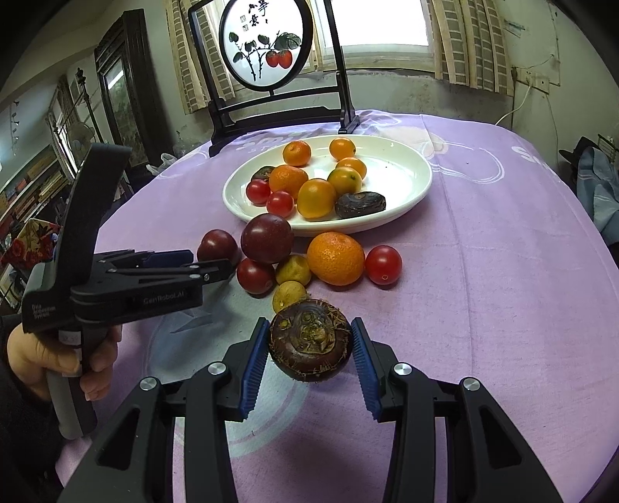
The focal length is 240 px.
object width the dark brown fruit located at (310, 339) - 3.9 cm
true width of the red tomato located at (383, 260) - 2.7 cm
closer to camera (the white plate vs the dark brown fruit located at (310, 339)) - the dark brown fruit
